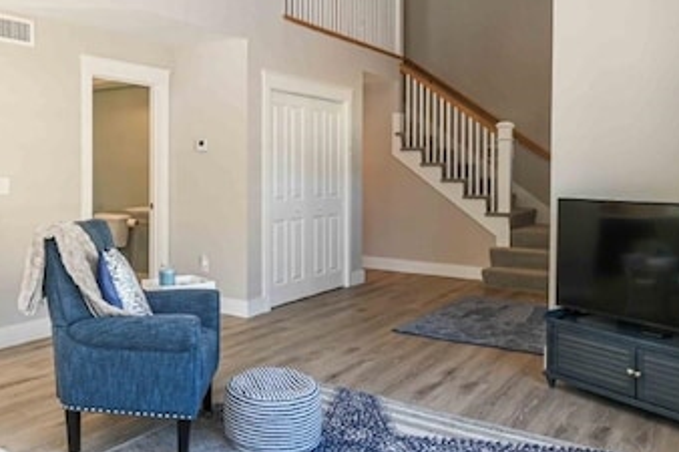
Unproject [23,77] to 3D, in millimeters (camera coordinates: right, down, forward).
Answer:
(-2247, -1051, 4454)

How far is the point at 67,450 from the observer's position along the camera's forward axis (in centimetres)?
296

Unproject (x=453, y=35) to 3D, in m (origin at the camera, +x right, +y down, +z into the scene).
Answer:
(1.46, -2.51, 8.84)

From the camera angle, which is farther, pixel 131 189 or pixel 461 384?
pixel 131 189

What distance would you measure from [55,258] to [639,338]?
292 centimetres

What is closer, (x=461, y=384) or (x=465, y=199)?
(x=461, y=384)

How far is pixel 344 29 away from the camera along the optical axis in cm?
691

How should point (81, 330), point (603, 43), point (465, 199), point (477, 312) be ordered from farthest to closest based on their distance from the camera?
point (465, 199)
point (477, 312)
point (603, 43)
point (81, 330)

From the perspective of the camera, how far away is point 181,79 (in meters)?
5.79

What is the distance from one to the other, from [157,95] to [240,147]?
93cm

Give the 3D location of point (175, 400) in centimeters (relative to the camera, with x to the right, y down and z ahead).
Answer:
(-70, 74, 287)

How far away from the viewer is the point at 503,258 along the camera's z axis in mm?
7296

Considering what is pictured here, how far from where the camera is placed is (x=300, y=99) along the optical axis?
632cm

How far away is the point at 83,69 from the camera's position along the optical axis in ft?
16.0

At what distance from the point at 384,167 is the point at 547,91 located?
2165mm

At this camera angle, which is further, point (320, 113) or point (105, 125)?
point (105, 125)

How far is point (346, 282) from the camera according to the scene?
23.5 ft

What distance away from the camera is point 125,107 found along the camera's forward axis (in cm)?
821

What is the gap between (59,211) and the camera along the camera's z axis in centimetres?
481

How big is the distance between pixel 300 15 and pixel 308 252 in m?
2.28

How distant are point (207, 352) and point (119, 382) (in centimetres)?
44

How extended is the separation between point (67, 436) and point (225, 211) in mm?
2875

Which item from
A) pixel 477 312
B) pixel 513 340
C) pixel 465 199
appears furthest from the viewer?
pixel 465 199
